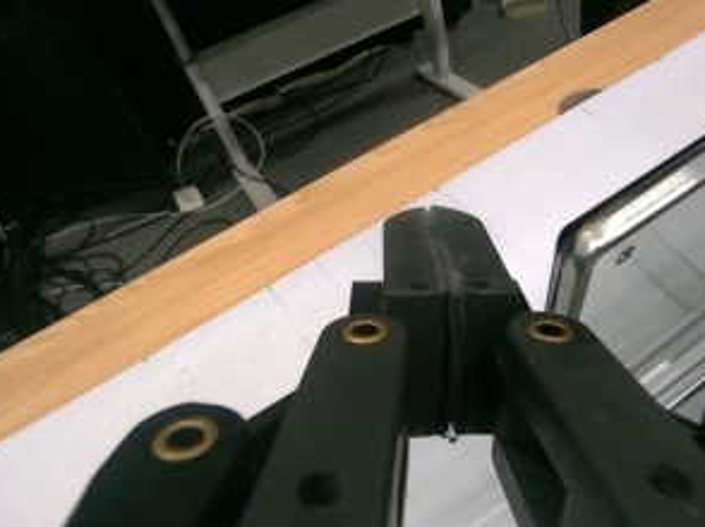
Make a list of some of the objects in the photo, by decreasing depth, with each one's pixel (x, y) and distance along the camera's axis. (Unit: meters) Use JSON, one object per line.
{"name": "black cable", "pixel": [370, 68], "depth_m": 1.931}
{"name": "white metal stand", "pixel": [440, 73], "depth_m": 1.678}
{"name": "white metal stand", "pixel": [245, 173], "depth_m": 1.541}
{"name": "black cable", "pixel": [53, 312], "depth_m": 1.389}

